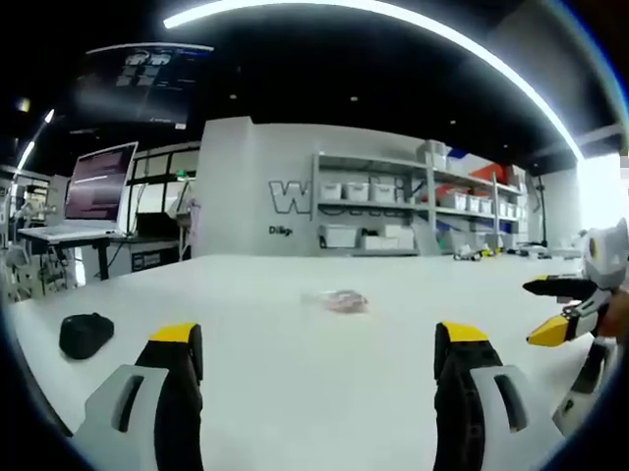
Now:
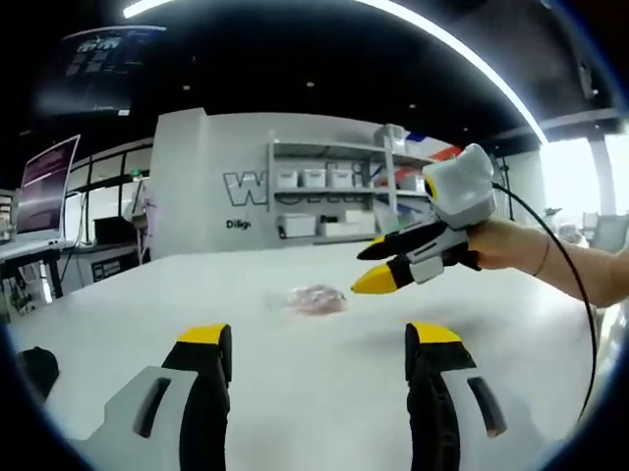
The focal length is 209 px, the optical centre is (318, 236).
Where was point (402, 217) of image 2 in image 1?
[441, 234]
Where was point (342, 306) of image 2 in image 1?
[364, 309]
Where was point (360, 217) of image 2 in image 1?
[399, 232]
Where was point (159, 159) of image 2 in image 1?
[206, 162]
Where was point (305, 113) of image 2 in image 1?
[349, 126]
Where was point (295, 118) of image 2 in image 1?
[340, 131]
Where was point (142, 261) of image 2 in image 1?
[182, 257]
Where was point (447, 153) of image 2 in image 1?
[487, 171]
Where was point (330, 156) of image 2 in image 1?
[373, 170]
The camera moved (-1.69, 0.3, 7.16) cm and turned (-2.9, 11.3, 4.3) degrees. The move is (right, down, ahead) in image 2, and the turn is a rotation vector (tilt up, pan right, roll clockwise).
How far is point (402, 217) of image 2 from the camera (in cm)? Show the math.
Same point in image 1: (441, 234)
Lens distortion: too large to triangulate
Estimated depth ≈ 322.7 cm
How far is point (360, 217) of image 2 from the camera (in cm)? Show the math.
Same point in image 1: (399, 232)
Lens distortion: small
Corrected for the turn = (399, 232) rotated by (2.9, -11.3, -4.3) degrees = (354, 218)
Parallax in x = 354 − 360 = -6 px, too small to triangulate
Estimated depth ≈ 282.0 cm
